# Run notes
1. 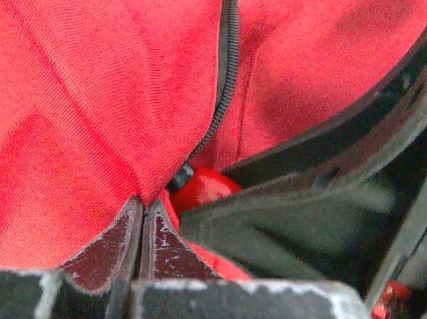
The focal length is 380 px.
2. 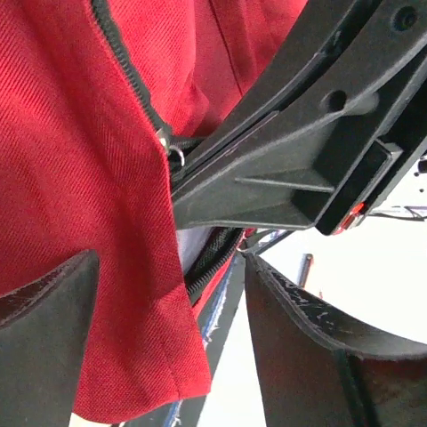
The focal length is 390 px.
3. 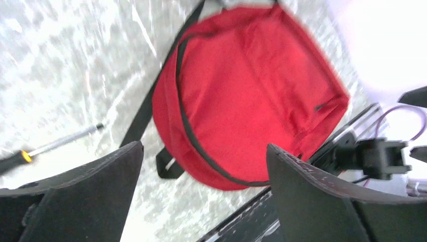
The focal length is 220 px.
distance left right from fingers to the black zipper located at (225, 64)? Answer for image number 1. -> 3.2 cm to the right
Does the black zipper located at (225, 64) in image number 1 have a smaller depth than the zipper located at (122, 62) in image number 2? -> No
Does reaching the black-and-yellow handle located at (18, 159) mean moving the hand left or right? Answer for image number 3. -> Left
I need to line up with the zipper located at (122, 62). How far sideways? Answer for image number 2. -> 1.3 cm to the left
